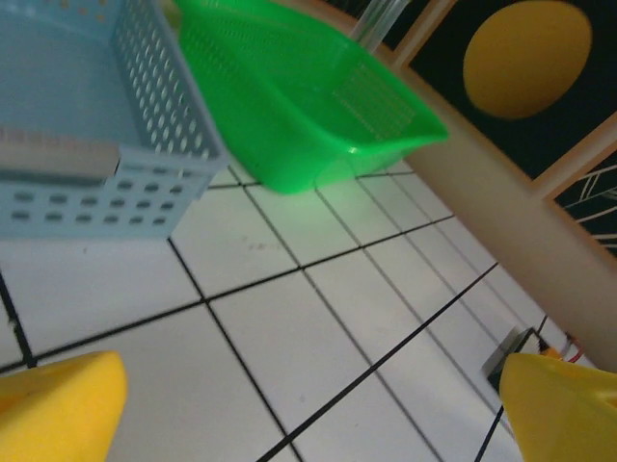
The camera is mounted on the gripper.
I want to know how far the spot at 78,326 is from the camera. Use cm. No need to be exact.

20 centimeters

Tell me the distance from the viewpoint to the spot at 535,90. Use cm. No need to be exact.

59 centimeters

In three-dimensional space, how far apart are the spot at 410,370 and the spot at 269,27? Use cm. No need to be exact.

44 centimeters

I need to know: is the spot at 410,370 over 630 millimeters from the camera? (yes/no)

no

